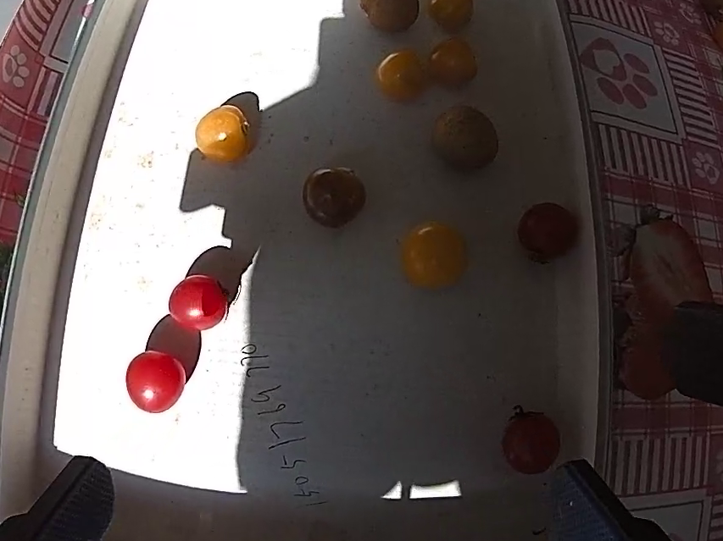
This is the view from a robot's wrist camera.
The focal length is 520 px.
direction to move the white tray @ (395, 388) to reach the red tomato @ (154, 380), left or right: left
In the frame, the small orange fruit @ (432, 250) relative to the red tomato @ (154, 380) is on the right.
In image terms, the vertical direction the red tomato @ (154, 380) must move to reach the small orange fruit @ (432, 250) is up.
